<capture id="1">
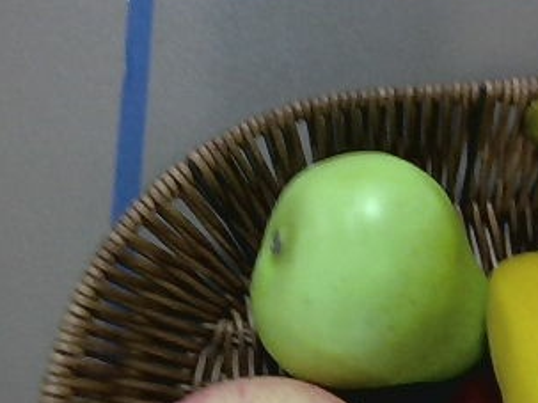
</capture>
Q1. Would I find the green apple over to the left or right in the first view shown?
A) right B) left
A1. A

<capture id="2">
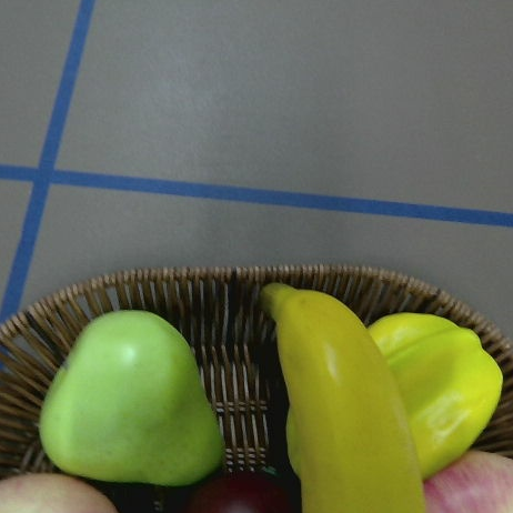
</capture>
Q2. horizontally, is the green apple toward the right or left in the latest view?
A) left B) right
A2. A

